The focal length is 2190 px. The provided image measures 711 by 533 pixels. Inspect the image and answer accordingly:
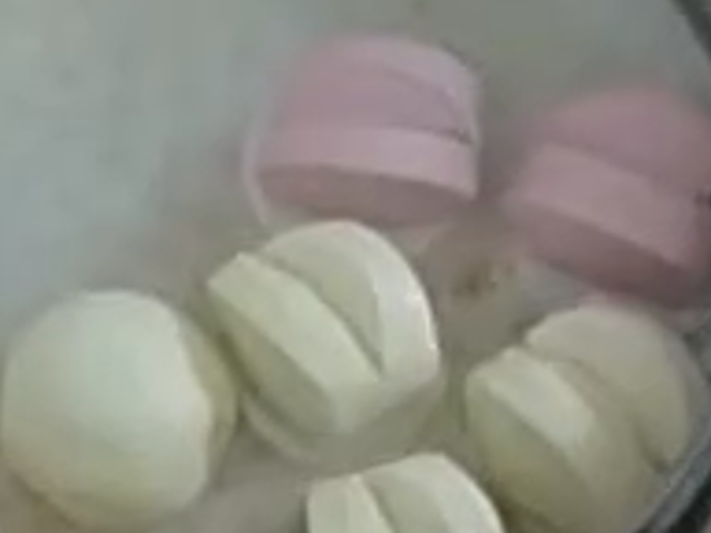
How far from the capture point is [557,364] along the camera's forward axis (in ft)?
2.654

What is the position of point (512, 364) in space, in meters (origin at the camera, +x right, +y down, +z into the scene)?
(0.059, 0.036, 0.819)

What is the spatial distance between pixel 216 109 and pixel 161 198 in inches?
2.02

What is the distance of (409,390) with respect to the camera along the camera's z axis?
86.0 cm

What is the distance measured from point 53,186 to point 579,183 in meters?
0.236

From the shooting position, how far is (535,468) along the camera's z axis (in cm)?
82.1

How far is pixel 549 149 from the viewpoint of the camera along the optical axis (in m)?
0.847

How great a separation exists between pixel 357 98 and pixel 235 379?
4.77 inches

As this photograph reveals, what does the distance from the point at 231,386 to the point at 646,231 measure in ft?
0.570

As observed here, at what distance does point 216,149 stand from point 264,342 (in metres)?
0.096

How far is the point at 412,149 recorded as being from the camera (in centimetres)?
87.4

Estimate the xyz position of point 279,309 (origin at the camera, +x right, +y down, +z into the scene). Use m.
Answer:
(-0.030, 0.017, 0.861)

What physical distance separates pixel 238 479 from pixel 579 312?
15.6cm

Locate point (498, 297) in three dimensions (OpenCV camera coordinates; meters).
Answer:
(0.057, 0.012, 0.878)

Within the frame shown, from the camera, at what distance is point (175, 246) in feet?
2.955

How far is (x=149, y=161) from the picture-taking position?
929 mm

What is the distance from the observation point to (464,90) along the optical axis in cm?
89.3

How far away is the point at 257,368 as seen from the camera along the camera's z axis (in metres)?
0.863
